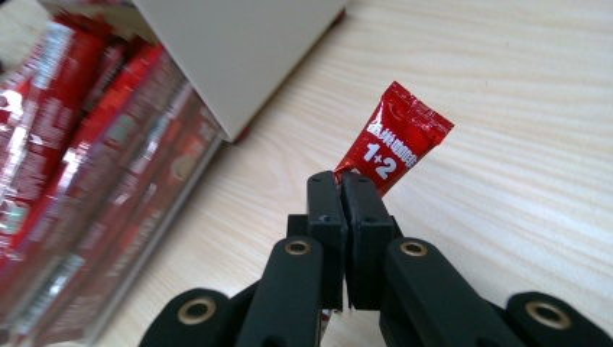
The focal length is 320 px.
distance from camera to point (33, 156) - 13.7 cm
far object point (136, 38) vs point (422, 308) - point (136, 38)
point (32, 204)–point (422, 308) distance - 16.2 cm
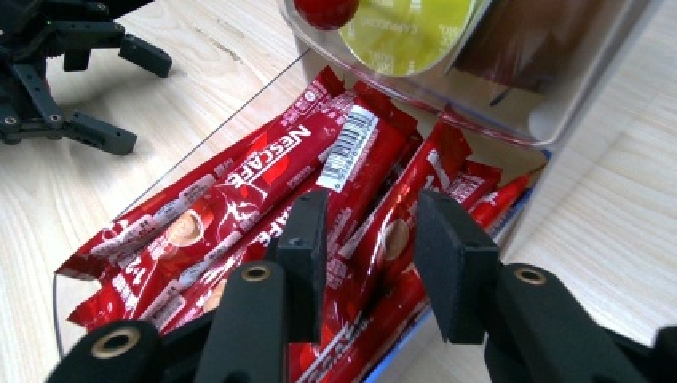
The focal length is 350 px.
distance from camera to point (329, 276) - 11.5 cm
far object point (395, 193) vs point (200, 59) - point (200, 59)
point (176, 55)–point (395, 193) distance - 32.5 cm
